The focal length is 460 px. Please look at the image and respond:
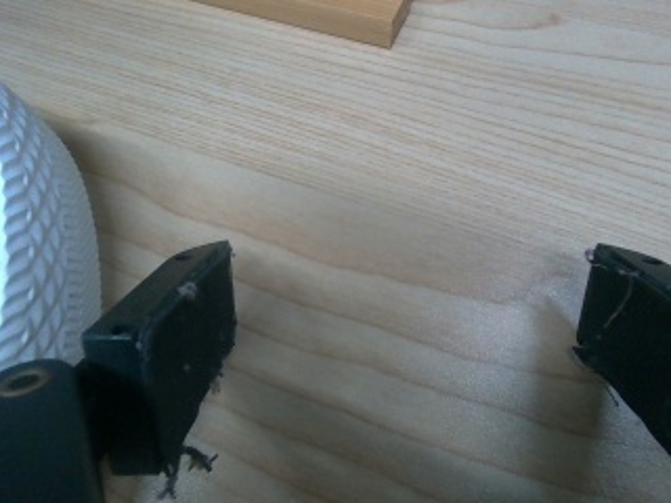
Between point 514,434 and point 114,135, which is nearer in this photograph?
point 514,434

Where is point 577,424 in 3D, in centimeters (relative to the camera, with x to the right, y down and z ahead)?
(5.0, 3.6, 9.1)

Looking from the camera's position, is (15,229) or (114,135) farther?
(114,135)

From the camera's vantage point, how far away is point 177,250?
11.6cm

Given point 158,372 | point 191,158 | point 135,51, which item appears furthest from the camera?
point 135,51

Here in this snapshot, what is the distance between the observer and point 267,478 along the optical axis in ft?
0.299

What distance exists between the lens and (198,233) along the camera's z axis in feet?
0.388

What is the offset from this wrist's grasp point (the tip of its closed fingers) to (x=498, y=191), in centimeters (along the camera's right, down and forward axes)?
(2.8, -2.2, 0.7)

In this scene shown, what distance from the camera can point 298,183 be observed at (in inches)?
4.86

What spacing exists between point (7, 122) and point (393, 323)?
0.088 m

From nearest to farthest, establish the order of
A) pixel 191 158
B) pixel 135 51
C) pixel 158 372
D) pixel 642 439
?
pixel 158 372, pixel 642 439, pixel 191 158, pixel 135 51

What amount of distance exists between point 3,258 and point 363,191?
0.078m

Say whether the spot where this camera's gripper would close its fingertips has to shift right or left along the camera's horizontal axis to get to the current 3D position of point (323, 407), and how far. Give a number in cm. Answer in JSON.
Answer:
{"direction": "left", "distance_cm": 1.8}

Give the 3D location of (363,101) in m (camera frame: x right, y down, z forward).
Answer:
(0.009, -0.045, 0.136)

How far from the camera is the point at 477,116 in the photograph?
131mm

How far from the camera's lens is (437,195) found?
11.9cm

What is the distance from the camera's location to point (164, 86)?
5.65 inches

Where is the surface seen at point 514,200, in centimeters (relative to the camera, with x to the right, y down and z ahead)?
(4.7, -1.4, 11.7)

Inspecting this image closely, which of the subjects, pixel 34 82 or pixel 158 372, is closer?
pixel 158 372

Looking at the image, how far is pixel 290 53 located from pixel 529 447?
0.428ft

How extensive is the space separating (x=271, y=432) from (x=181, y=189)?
68 millimetres

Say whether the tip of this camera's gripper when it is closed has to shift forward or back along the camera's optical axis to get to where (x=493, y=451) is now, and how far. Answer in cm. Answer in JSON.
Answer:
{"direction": "back", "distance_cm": 2.1}

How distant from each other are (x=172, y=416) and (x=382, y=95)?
0.347ft

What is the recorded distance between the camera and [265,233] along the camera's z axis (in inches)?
4.60

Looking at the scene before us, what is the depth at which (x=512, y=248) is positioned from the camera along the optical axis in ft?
0.363

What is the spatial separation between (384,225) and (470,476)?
0.197 ft

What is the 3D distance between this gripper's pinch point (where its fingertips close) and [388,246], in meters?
0.008
